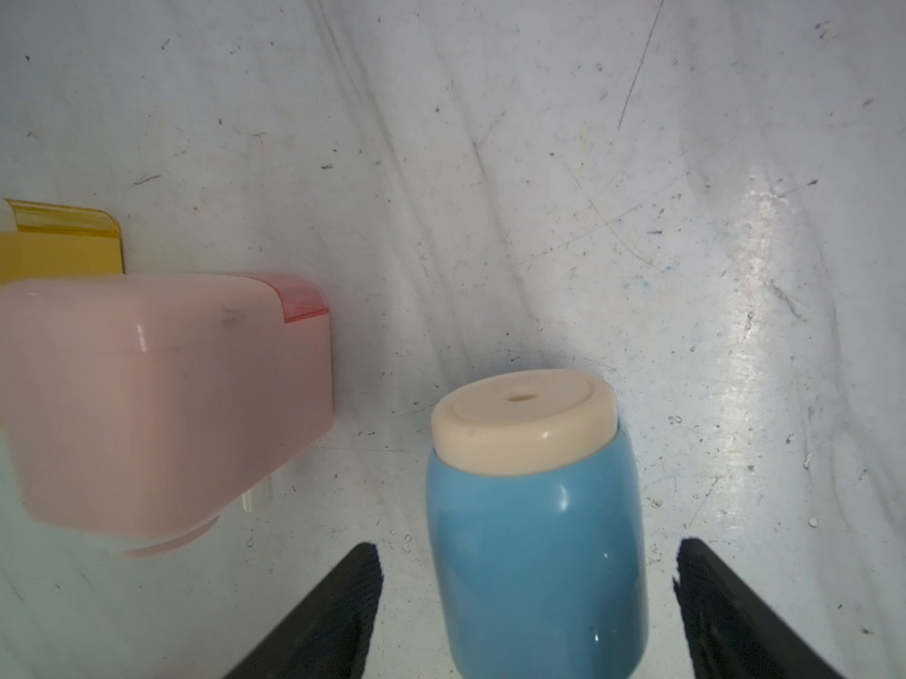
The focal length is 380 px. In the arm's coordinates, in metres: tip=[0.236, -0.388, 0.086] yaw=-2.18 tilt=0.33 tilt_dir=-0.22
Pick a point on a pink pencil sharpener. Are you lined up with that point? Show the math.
Pink pencil sharpener: at (160, 383)
Going straight down, the gripper lands at: (506, 554)
Error right in the picture ≈ -0.088 m
Error up in the picture ≈ 0.040 m
Picture right, in the arm's axes = (cos(yaw), sin(yaw)) = (cos(-2.18), sin(-2.18)) = (-0.572, -0.820)
Picture up, in the arm's axes = (-sin(yaw), cos(yaw)) = (0.820, -0.572)
Move = error right · picture right + error up · picture up = -0.088 · (-0.572, -0.820) + 0.040 · (0.820, -0.572) = (0.083, 0.049) m
Target = tip + move = (0.236, -0.388) + (0.083, 0.049) = (0.319, -0.339) m
Distance to move = √(0.083² + 0.049²) = 0.096 m
Lined up (within 0.02 m)? 0.096 ≥ 0.02, so no
